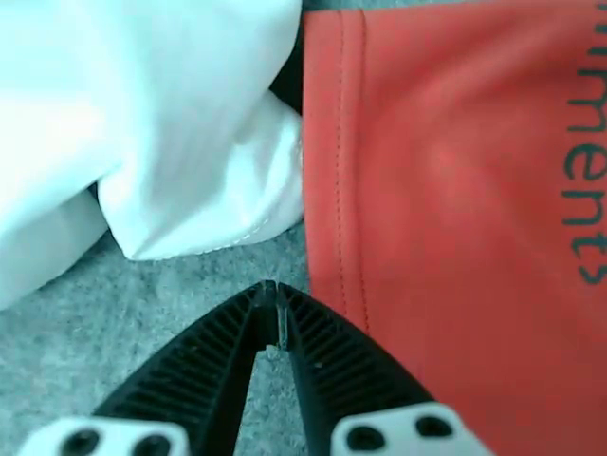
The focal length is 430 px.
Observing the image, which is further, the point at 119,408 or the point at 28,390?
the point at 28,390

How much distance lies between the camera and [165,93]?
8.8 cm

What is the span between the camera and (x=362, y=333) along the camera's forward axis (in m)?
0.10

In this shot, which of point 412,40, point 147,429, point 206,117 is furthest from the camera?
point 412,40

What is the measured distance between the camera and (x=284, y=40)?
11.1cm

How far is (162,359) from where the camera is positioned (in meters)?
0.10

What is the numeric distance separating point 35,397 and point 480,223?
15.7 centimetres

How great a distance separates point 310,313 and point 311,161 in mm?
43

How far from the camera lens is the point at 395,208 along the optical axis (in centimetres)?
13.0

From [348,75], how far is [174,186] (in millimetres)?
59

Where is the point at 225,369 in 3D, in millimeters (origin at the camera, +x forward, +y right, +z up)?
(93, -14, -32)

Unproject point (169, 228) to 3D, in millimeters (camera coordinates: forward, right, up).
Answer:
(115, -33, -2)

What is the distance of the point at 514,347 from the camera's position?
12.7 centimetres

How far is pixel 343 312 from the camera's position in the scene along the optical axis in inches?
5.07

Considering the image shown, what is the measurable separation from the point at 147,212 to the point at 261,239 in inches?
1.56

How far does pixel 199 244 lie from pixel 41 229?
1.58 inches

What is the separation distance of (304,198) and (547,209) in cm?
7.2

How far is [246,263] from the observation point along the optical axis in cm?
14.3

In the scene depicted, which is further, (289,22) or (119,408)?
(289,22)

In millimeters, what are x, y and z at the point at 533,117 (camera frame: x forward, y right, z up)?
(129, 72, 31)

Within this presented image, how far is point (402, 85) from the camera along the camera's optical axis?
126mm

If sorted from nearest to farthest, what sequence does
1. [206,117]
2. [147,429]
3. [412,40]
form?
[147,429] → [206,117] → [412,40]

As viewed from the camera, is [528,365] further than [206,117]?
Yes
